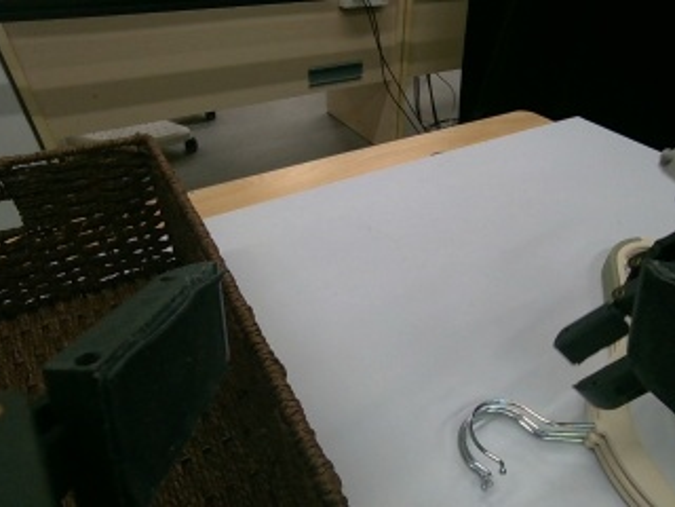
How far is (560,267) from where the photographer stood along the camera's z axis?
398 mm

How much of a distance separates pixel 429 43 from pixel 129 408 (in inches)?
72.78

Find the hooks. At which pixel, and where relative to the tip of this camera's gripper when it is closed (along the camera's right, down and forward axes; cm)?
(528,421), offset (10.1, 9.9, 16.7)

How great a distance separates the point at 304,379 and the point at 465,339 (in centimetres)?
12.1

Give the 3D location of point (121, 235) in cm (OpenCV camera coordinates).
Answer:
(-16.7, -1.4, 37.4)

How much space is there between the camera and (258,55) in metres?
1.450

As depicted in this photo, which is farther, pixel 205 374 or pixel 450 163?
pixel 450 163

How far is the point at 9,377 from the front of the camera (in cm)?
31.8

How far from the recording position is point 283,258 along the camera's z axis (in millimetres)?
417

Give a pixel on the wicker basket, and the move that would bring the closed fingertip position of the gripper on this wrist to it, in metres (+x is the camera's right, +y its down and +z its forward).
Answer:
(62,241), offset (-0.222, -0.016, 0.243)

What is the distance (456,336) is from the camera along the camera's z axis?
1.112 ft

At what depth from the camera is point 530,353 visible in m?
0.323

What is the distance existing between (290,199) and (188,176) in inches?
55.55

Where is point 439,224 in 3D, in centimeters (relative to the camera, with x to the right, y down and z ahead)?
(10.4, -2.9, 45.4)

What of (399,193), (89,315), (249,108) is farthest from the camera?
(249,108)

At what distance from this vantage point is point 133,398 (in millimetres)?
65

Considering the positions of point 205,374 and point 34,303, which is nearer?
point 205,374

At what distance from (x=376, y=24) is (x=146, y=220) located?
143.2cm

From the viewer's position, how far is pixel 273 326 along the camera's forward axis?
1.157ft
